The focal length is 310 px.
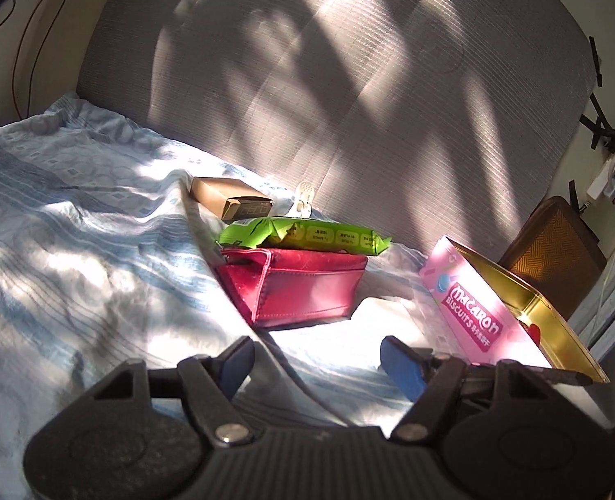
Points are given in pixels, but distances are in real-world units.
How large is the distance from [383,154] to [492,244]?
26.1 centimetres

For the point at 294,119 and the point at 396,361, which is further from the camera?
the point at 294,119

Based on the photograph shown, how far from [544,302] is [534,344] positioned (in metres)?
0.38

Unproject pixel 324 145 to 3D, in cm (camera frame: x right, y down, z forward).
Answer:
(2.2, -14.4, 40.4)

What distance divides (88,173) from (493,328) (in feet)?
1.50

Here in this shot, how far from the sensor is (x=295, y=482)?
1.67 inches

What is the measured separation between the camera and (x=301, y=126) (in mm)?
390

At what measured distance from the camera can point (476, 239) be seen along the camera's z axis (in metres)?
0.47

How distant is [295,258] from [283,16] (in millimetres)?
332

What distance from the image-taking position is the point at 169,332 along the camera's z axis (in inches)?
5.93

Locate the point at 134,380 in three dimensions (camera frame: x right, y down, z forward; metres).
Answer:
(-0.053, 0.038, 0.075)

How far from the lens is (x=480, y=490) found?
1.37 inches

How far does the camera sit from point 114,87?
338mm

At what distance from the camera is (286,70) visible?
351 mm

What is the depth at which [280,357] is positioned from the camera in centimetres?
17.8

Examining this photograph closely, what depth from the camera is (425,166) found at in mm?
413

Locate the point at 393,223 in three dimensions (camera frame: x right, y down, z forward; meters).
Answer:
(0.133, -0.042, 0.460)

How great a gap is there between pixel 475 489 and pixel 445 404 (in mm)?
30

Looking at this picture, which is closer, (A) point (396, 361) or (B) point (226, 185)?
(A) point (396, 361)

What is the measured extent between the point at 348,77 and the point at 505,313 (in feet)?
1.12

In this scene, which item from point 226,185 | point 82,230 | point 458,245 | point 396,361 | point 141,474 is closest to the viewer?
point 141,474

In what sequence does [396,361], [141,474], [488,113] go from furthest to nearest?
[488,113] → [396,361] → [141,474]

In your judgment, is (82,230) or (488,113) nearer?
(82,230)
